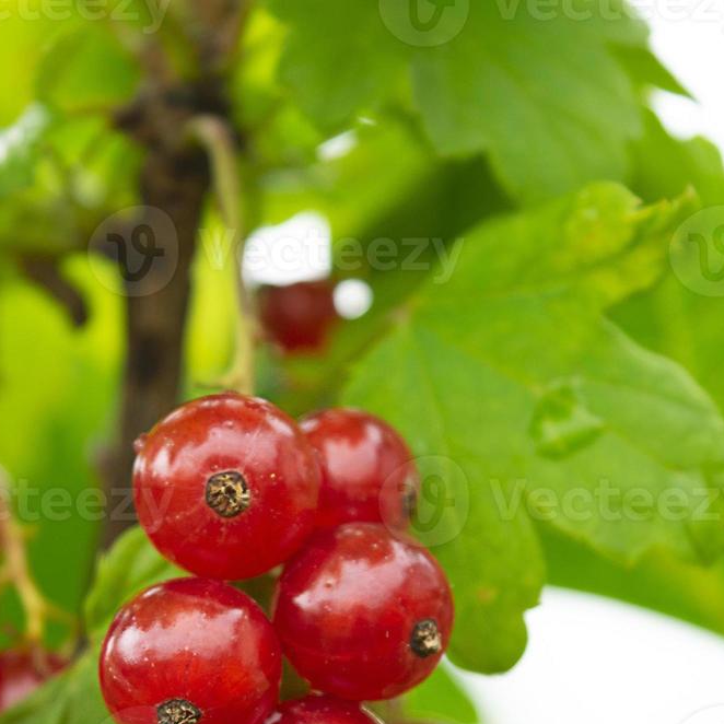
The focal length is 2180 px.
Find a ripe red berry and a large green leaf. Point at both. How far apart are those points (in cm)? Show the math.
Ripe red berry: at (226, 486), depth ≈ 11.3 cm
Large green leaf: at (548, 411), depth ≈ 12.9 cm
Offset in the image plane ≈ 2.0 cm
Depth offset = 12.9 - 11.3 = 1.6 cm
Total distance = √(offset in the image plane² + depth offset²) = √(2.0² + 1.6²) = 2.6 cm
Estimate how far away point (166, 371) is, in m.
0.149
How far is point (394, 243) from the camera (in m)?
0.162
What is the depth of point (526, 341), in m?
0.132
